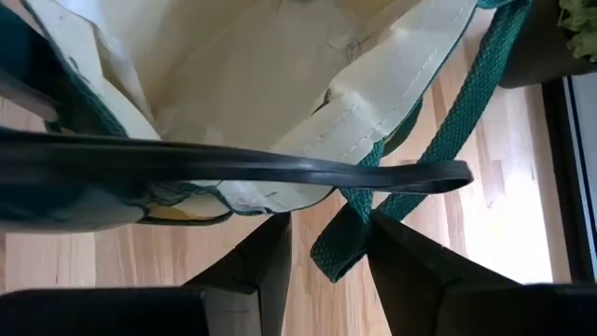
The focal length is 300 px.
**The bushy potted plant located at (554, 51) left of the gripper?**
no

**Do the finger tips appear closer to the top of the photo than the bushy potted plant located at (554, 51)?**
No.

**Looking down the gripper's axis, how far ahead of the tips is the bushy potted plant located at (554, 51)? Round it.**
16 cm along the approach axis.

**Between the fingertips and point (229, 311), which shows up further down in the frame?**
In the frame, point (229, 311) appears further down.

